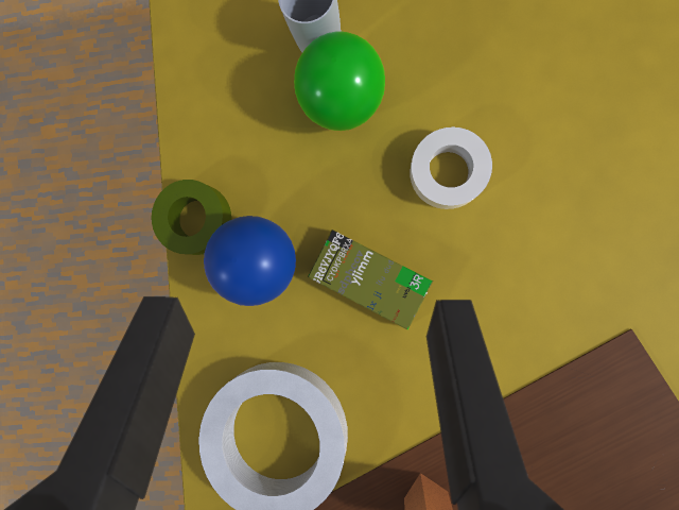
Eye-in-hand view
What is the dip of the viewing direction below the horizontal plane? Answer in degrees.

83°

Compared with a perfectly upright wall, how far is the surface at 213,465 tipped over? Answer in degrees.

90°

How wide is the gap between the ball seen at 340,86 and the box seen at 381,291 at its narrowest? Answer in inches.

2.9 in

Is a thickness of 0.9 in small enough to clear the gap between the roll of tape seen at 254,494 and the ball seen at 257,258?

Yes

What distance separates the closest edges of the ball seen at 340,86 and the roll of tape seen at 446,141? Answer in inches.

1.6 in

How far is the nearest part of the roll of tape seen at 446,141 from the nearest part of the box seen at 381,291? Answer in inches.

2.1 in

